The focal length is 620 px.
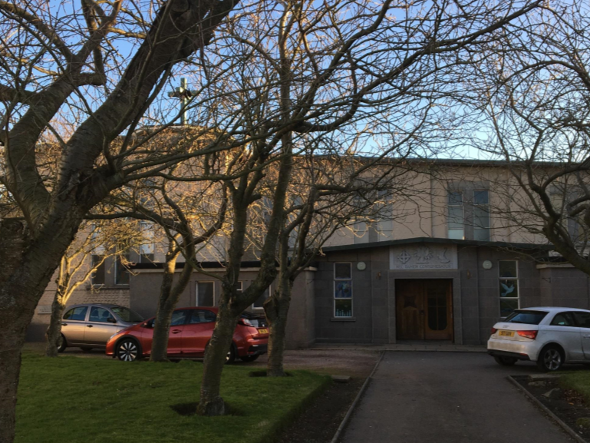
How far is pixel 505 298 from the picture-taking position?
23.3 meters

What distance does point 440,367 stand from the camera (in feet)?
54.2

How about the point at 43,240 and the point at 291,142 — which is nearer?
the point at 43,240

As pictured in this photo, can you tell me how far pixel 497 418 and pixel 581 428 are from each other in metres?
1.25

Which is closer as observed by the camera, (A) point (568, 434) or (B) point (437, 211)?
(A) point (568, 434)

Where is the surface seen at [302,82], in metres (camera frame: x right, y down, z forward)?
(0.08, -1.47, 6.61)

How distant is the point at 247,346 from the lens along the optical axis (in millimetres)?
16847

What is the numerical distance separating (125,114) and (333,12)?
349 centimetres

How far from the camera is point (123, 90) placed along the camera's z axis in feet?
19.5

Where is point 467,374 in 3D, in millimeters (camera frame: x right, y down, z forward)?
(4210, 3724, 15033)

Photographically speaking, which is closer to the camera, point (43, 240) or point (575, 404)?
point (43, 240)

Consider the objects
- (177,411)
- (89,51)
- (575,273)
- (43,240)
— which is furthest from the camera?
(575,273)

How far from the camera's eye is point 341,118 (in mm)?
6469

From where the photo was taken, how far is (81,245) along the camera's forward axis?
17.8 metres

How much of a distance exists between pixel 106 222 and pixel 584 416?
11924 millimetres

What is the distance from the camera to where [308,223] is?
10.4 metres

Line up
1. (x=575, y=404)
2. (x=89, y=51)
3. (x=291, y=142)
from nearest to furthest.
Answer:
(x=89, y=51), (x=291, y=142), (x=575, y=404)

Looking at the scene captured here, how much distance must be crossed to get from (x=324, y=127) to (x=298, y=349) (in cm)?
1606

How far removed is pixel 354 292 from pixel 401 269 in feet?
6.56

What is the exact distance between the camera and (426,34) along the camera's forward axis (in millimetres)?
6176

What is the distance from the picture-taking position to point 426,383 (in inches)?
535

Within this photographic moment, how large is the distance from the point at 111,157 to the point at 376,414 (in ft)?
22.1

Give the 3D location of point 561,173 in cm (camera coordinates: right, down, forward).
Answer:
(489, -89, 1136)
